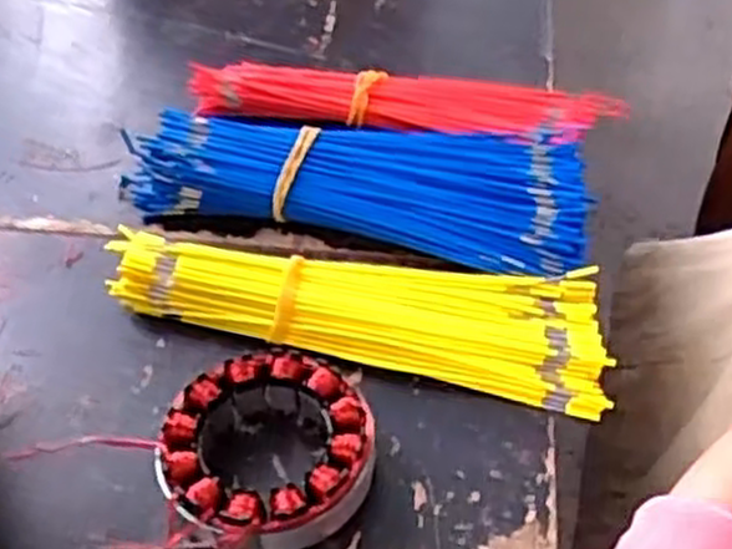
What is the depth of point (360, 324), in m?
0.452
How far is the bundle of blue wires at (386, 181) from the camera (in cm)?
51.8
